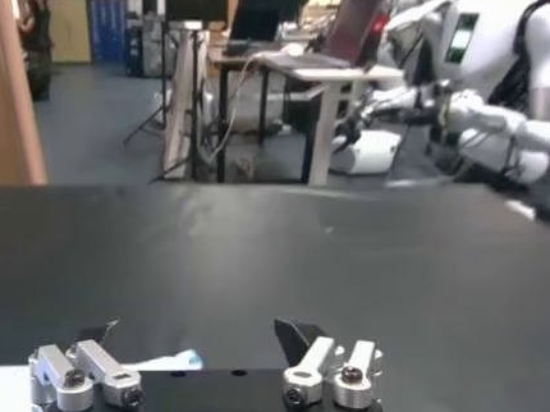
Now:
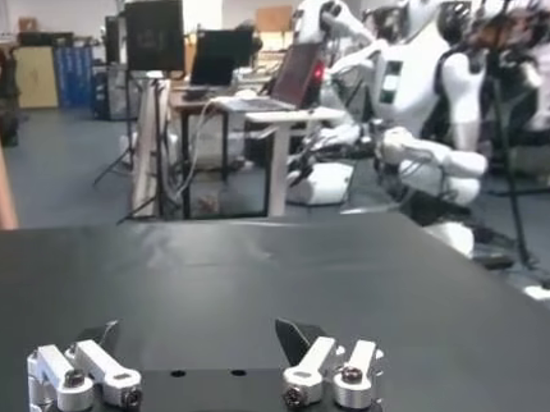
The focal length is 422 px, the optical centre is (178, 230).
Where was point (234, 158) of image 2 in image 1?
[271, 121]
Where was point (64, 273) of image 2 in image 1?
[93, 237]
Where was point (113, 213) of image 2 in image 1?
[143, 173]
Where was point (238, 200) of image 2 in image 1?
[273, 165]
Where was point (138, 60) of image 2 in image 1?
[178, 8]
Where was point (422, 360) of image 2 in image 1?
[544, 378]
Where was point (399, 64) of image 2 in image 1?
[475, 17]
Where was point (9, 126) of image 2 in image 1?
[41, 80]
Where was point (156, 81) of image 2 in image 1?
[195, 33]
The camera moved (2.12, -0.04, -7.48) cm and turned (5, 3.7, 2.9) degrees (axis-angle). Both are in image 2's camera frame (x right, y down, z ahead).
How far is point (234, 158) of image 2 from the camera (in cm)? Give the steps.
In image 1: (271, 121)
Lens distortion: small
Corrected for the turn = (271, 121) rotated by (-5, -3.7, -2.9) degrees = (237, 157)
Parallax in x = 237 - 234 = 3 px, too small to triangulate
Depth by eye ≈ 387.6 cm
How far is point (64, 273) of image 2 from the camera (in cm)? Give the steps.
In image 1: (93, 237)
Lens distortion: small
Corrected for the turn = (93, 237) rotated by (-5, -3.7, -2.9) degrees = (65, 279)
Parallax in y = 279 - 273 = 6 px, too small to triangulate
Depth by eye ≈ 51.2 cm
